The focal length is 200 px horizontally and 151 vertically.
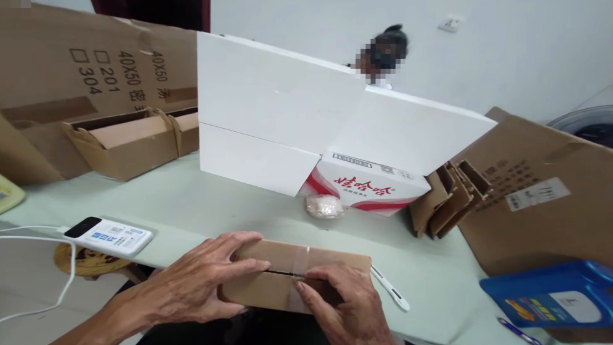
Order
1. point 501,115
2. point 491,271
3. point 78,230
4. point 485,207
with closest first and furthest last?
point 78,230 → point 491,271 → point 485,207 → point 501,115

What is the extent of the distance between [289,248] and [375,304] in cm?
13.2

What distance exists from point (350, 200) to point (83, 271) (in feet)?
2.831

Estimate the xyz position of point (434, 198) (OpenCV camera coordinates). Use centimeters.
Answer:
(34.0, 9.6, 58.5)

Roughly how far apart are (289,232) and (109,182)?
1.777 ft

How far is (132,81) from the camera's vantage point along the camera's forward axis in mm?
500

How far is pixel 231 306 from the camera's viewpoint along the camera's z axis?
20.5 cm

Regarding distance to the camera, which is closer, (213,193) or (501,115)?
(213,193)

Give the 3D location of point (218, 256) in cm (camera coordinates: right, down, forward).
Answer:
(-10.8, 13.7, 21.7)

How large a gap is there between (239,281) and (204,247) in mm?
75

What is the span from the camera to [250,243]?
26.7 cm

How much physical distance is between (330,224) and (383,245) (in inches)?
6.93

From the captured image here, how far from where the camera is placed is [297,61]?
396 mm

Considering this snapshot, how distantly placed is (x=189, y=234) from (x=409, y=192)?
2.055 feet

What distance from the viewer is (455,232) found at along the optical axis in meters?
0.754

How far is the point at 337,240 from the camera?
569mm

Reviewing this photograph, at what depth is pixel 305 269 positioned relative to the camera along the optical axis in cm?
26.5

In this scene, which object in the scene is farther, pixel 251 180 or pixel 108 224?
pixel 251 180

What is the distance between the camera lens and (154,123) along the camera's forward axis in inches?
21.12

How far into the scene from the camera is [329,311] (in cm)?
19.9

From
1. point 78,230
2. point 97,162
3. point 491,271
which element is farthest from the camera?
point 491,271

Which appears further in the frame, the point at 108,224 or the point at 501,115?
the point at 501,115

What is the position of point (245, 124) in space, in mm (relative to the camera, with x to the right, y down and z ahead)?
(-154, -156, 493)
